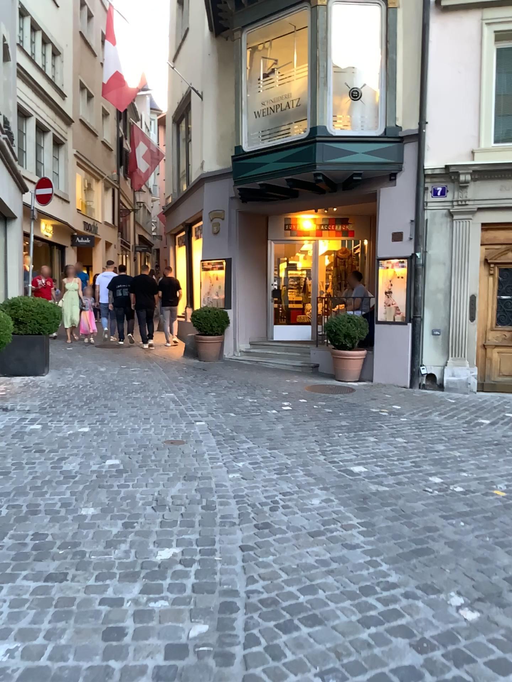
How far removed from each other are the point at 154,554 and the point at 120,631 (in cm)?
65

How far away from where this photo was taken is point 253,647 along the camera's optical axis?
81.5 inches

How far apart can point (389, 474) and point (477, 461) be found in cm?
90

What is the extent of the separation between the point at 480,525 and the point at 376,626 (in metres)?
1.33

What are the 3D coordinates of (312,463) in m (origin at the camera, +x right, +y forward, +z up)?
(0.44, 4.38, -1.00)

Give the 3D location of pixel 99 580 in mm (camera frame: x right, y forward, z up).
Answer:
(-690, 2508, -1093)

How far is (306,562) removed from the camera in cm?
272

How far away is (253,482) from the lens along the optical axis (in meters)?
3.90

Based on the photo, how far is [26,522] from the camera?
10.2 feet

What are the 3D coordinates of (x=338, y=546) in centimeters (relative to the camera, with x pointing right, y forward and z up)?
(43, 291, -109)

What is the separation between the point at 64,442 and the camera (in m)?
4.65

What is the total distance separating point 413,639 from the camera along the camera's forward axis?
6.98 ft

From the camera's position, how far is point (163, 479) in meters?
3.91

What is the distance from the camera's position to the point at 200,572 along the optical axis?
2.61 metres

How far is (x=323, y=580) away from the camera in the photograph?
2.54 meters
